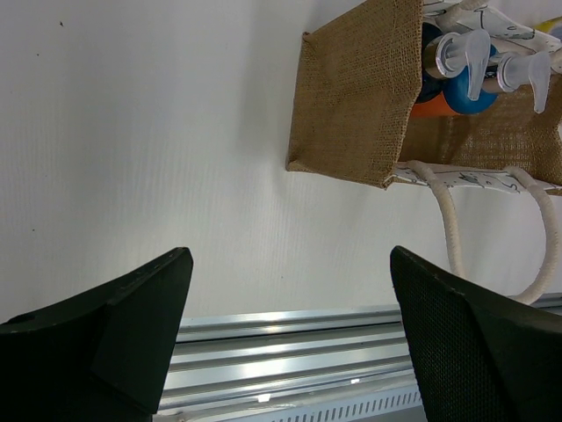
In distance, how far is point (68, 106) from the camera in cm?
28.1

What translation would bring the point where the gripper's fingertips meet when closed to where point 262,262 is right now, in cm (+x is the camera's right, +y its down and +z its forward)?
(-2.7, 3.6, 22.8)

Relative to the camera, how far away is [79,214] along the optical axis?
30.0 cm

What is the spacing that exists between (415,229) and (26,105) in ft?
1.42

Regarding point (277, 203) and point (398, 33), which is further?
point (277, 203)

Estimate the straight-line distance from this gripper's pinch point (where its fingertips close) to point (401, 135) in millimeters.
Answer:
127

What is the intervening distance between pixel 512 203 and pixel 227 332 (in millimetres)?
458

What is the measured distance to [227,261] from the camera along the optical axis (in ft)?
1.19

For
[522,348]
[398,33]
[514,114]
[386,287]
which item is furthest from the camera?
[386,287]

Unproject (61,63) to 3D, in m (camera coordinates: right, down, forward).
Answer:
(-0.180, -0.119, 0.273)

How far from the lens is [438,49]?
215 mm

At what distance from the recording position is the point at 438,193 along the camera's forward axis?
0.23 metres

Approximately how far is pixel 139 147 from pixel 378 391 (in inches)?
17.52

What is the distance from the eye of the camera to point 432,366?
0.10 metres

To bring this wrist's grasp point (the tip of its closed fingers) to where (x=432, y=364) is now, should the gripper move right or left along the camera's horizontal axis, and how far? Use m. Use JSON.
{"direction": "right", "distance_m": 0.045}

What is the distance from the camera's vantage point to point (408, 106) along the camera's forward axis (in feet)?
0.72

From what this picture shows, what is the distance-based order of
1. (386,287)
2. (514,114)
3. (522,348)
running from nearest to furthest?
(522,348) < (514,114) < (386,287)

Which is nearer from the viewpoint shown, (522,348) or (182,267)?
(522,348)

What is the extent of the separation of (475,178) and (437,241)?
0.726ft

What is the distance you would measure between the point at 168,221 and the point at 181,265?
0.678 feet

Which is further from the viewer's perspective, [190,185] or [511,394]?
[190,185]

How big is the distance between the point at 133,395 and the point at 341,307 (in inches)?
14.17

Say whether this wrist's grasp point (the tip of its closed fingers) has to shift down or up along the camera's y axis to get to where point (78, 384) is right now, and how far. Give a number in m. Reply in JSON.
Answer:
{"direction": "down", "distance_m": 0.018}

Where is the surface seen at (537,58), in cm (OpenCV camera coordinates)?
(16.6, -10.1, 22.3)

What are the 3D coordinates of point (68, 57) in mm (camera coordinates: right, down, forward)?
(-176, -124, 274)

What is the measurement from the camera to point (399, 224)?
0.44 m

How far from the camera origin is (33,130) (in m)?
0.28
